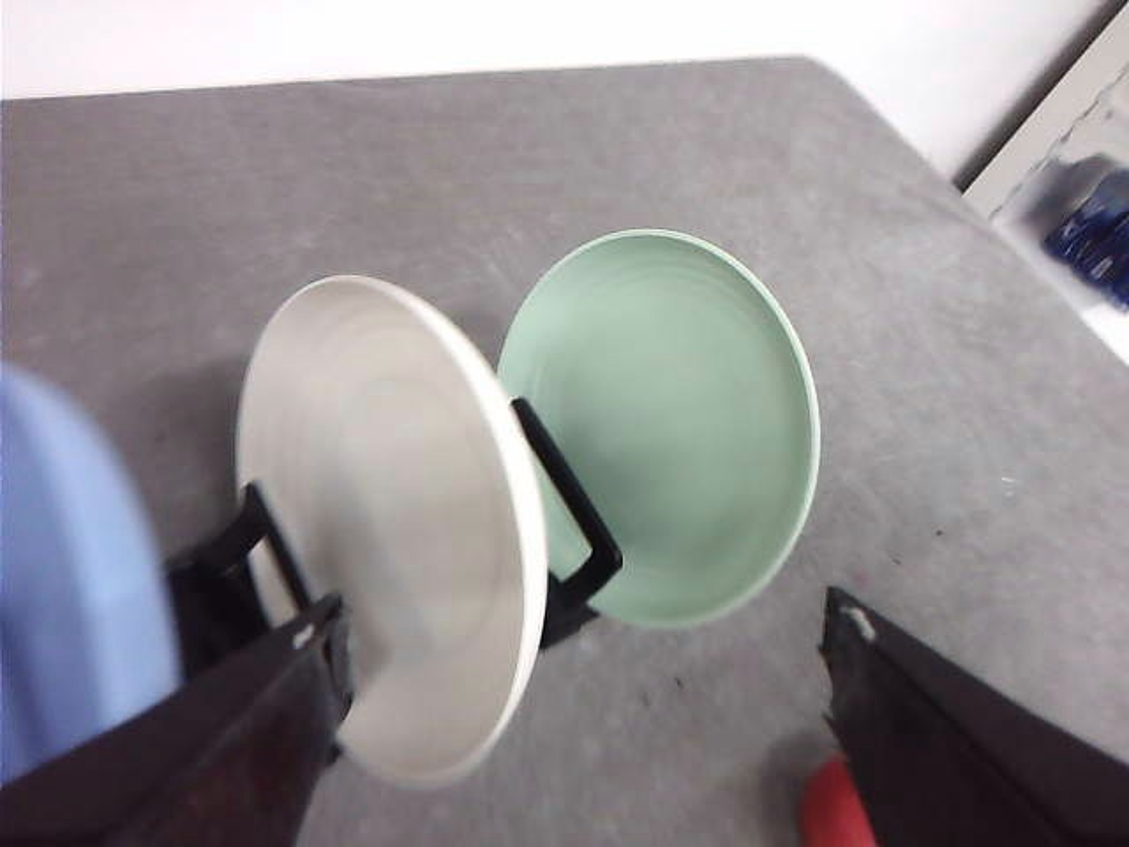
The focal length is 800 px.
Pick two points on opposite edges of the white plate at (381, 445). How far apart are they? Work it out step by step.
Actual size ≈ 19.8 cm
Edge pixels: (311, 284), (493, 741)
Size in the image = sqrt((493 - 311)^2 + (741 - 284)^2) = 492 px
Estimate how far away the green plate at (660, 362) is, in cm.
40.4
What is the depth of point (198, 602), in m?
0.391
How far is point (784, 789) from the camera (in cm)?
44.2
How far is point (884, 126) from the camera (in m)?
0.929
